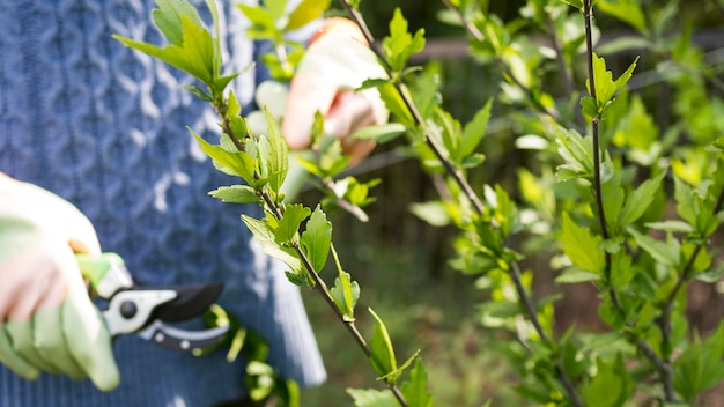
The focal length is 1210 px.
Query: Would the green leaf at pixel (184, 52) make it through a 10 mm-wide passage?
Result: no
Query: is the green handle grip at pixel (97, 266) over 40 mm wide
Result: no
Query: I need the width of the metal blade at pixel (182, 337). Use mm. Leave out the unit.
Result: 14
